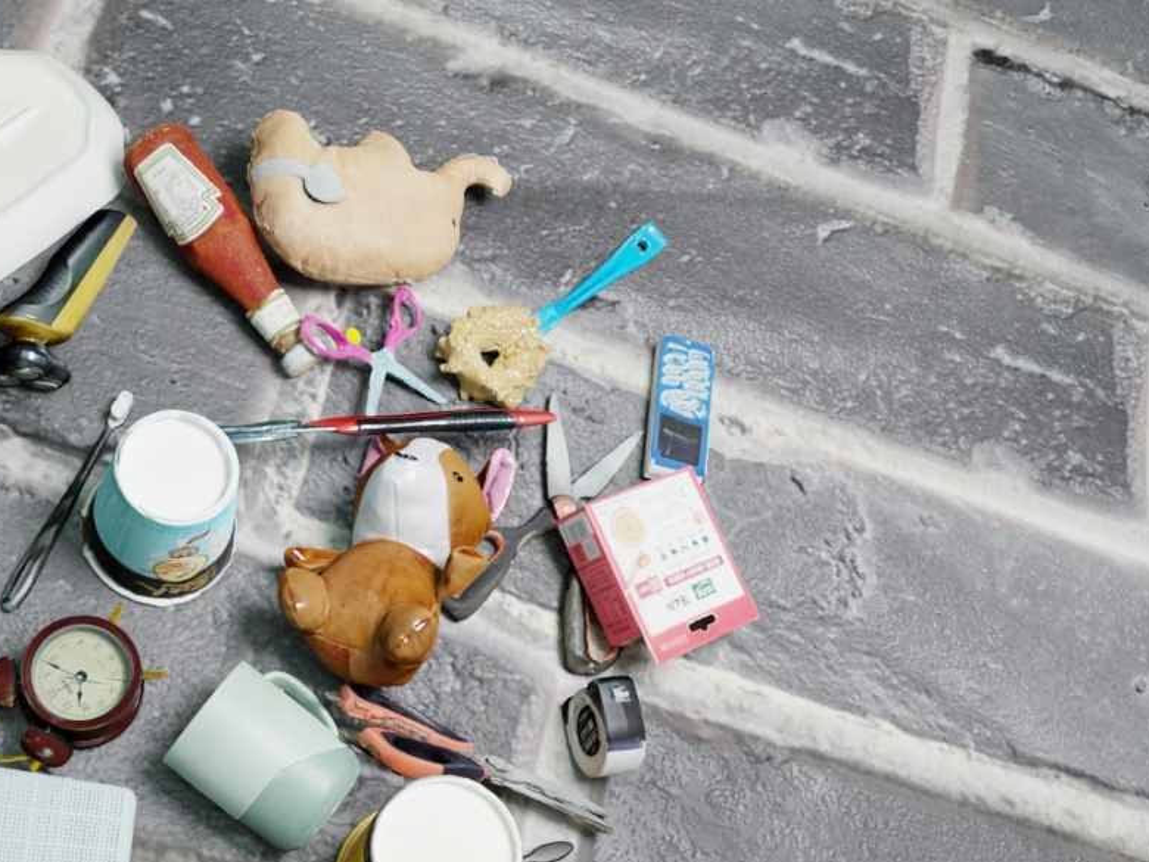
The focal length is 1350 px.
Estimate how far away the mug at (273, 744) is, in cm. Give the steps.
Edges: (205, 702), (339, 806)
Physical size across the line of sight ≈ 11.2 cm
Size in pixels = √((339 − 205)² + (806 − 702)²) = 170 px
Depth = focal length × physical size / size in pixels = 1350 × 11.2 / 170 = 88.9 cm
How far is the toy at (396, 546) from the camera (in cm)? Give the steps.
Edges: (504, 448), (348, 682)
Physical size across the line of sight ≈ 19.4 cm
Size in pixels = √((504 − 348)² + (682 − 448)²) = 281 px
Depth = focal length × physical size / size in pixels = 1350 × 19.4 / 281 = 93.2 cm
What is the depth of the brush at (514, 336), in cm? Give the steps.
Edges: (647, 222), (479, 402)
Physical size across the line of sight ≈ 19.7 cm
Size in pixels = √((647 − 479)² + (402 − 222)²) = 246 px
Depth = focal length × physical size / size in pixels = 1350 × 19.7 / 246 = 108.1 cm
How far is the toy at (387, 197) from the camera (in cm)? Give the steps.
Edges: (252, 134), (507, 194)
Physical size across the line of sight ≈ 20.2 cm
Size in pixels = √((507 − 252)² + (194 − 134)²) = 262 px
Depth = focal length × physical size / size in pixels = 1350 × 20.2 / 262 = 104.1 cm
